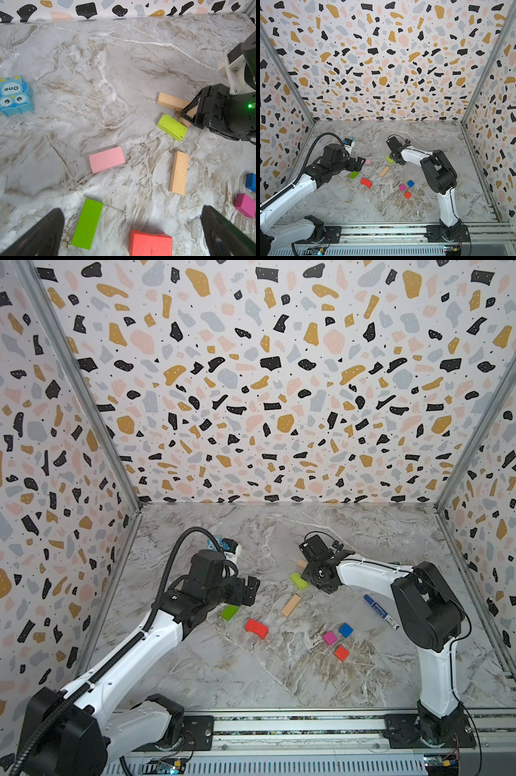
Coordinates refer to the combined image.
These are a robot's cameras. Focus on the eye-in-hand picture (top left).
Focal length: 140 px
Query: Tool tip moves 38 cm along its heading. Still short of the pale blue box at x=14, y=96 afterwards? Yes or no?
Result: No.
Query: How far forward until the jaws are level with the magenta cube at x=245, y=205? No need to be exact. Reply in plain English.
Result: 13 cm in the pointing direction.
Query: State the lateral offset of the magenta cube at x=245, y=205 with respect to the gripper tips. No need to be exact. Reply in plain English.
Result: 22 cm to the right, more or less.
Query: Please find the distance between the blue cube at x=255, y=183 and the gripper's fingertips. No need to be exact. Reply in plain English.
Result: 32 cm.
